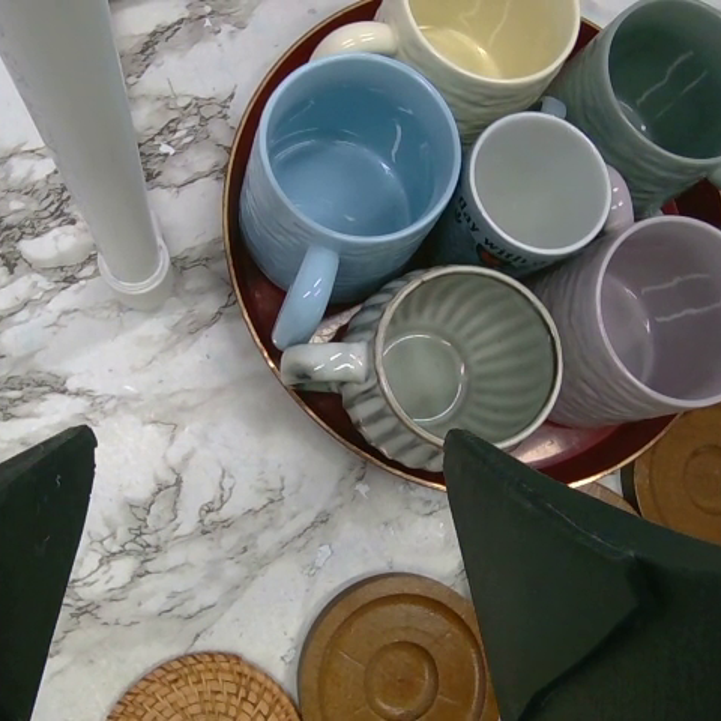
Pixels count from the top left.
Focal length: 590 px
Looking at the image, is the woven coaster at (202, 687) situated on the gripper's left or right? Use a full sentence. Aligning the TCP with the woven coaster at (202, 687) requires a shift to the left.
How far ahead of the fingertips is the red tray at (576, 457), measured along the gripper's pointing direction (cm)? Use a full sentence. Looking down the gripper's axis, the fingertips are behind the red tray by 9.4 centimetres.
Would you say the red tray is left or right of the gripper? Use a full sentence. In the photo, the red tray is found to the right of the gripper.
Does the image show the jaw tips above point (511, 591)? Yes.
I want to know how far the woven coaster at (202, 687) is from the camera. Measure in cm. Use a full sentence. By my estimate, the woven coaster at (202, 687) is 29.6 centimetres from the camera.
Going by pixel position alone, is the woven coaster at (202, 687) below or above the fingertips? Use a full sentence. In the image, the woven coaster at (202, 687) is below the fingertips.
